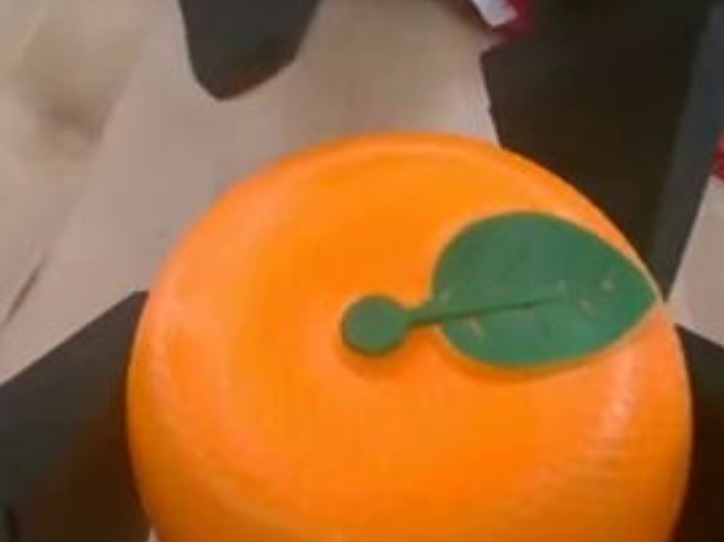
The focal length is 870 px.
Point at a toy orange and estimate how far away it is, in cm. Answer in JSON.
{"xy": [412, 431], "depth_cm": 6.7}
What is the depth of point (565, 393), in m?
0.07
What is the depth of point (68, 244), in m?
0.30
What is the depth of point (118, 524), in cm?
8.4
